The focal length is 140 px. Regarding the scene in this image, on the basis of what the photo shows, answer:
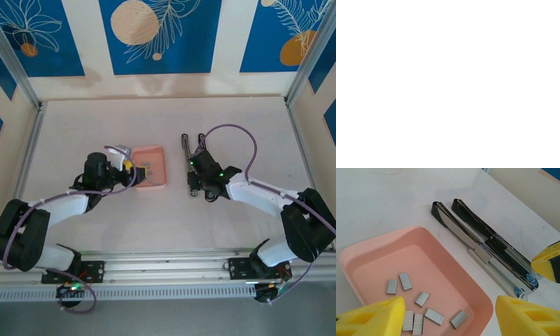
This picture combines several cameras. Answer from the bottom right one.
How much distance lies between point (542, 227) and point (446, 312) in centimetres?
52.0

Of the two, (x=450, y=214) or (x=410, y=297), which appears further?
(x=450, y=214)

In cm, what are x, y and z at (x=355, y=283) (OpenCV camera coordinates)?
(-12.4, 4.2, 18.2)

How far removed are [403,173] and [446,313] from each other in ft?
1.315

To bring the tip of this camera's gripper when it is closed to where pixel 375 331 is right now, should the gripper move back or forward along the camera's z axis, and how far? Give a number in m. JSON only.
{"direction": "back", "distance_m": 0.034}

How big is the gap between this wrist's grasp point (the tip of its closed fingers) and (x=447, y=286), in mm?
137

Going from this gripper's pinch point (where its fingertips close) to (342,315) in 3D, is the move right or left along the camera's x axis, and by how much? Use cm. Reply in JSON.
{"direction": "left", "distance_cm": 5.4}

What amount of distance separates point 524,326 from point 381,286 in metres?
0.183

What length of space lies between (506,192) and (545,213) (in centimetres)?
20.2

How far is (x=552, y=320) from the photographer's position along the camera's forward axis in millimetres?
62

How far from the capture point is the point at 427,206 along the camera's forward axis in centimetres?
34.5

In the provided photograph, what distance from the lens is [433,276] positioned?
230 millimetres

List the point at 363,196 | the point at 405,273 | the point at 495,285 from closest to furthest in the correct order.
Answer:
the point at 405,273
the point at 495,285
the point at 363,196

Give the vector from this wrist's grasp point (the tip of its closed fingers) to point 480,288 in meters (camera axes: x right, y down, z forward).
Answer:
(0.045, 0.018, 0.105)

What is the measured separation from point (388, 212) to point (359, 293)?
17.4 centimetres

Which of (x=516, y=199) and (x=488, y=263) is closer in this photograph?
(x=488, y=263)

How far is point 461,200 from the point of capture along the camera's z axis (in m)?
0.361

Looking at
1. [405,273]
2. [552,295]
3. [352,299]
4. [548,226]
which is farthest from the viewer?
[548,226]

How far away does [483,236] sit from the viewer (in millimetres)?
355

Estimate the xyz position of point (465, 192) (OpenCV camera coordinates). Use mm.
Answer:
(60, -201, 468)

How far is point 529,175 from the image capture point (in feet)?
2.022

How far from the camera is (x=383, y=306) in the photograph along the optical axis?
77 mm

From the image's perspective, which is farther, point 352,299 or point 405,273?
point 405,273

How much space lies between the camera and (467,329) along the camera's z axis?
195 millimetres

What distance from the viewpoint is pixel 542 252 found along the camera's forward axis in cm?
22.8

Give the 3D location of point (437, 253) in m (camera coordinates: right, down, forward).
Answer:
(-0.019, 0.004, 0.234)
